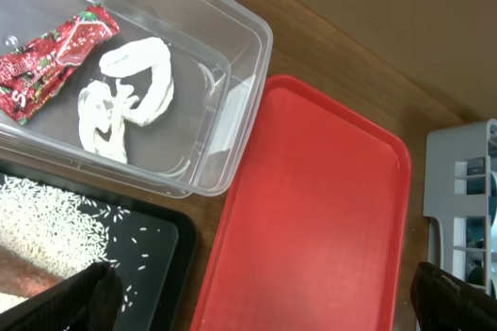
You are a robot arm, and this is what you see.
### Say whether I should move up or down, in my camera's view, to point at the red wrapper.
up

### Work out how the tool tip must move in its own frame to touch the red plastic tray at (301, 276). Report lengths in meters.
right by 0.047m, down by 0.228m, forward by 0.226m

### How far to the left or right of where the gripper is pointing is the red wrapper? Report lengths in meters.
left by 0.221m

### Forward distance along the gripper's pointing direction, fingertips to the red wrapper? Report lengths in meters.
~0.212m

